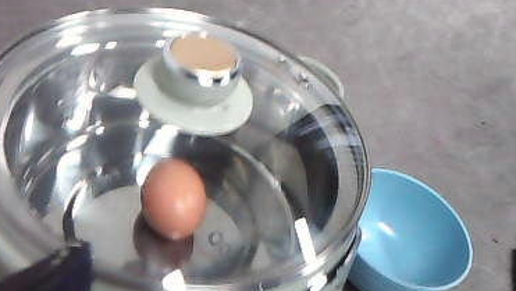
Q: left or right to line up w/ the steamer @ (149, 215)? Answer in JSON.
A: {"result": "left"}
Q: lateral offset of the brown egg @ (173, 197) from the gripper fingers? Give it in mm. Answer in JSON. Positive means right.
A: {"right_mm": -86}
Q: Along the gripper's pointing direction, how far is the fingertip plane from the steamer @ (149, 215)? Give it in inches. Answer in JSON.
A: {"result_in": 10.0}
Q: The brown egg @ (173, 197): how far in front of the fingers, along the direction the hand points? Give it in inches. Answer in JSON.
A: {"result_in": 10.1}
